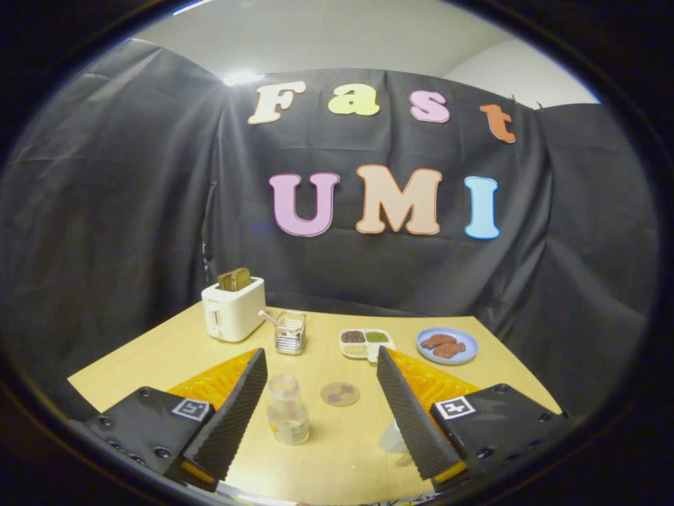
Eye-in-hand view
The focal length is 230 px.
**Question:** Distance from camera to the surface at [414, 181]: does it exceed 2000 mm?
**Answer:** Nope

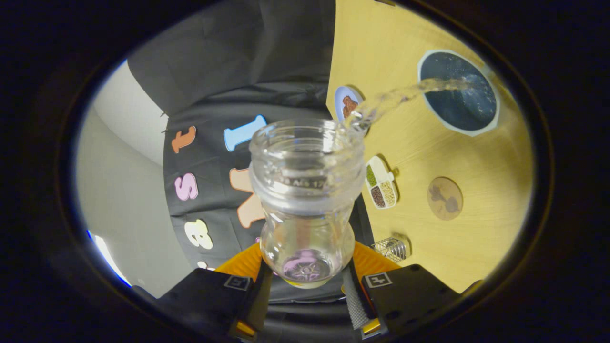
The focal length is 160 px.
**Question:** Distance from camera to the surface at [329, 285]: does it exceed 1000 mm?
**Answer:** Nope

